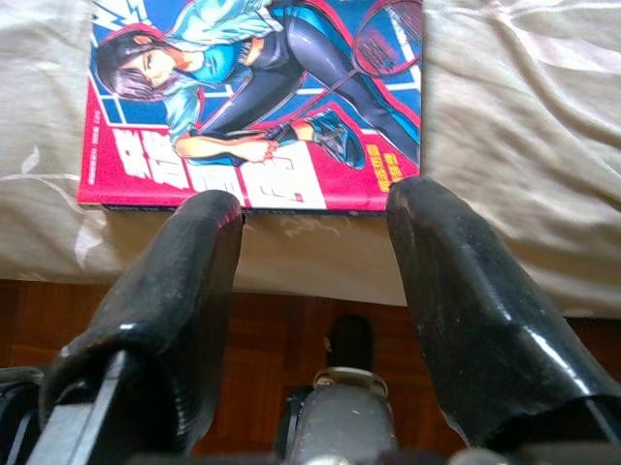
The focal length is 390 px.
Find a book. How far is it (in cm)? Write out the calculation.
Pixel: (281, 104)
Endpoints: (86, 101), (421, 107)
Size in pixels = sqrt((421 - 86)^2 + (107 - 101)^2) = 335 px
Physical size: about 20.8 cm
Distance = focal length * physical size / size in pixels = 390 * 20.8 / 335 = 24.2 cm
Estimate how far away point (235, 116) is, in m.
0.237
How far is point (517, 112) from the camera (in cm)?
22.1
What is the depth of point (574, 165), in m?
0.216
